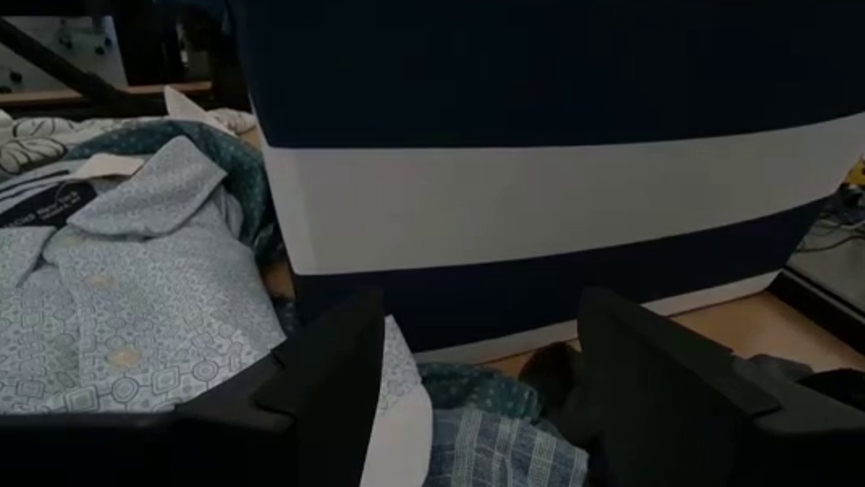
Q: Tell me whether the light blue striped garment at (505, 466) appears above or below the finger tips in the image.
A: below
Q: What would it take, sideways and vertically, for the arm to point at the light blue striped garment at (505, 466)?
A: 1.9 cm to the right, 11.1 cm down
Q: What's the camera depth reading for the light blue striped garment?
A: 20.9 cm
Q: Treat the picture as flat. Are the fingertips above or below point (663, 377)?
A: above
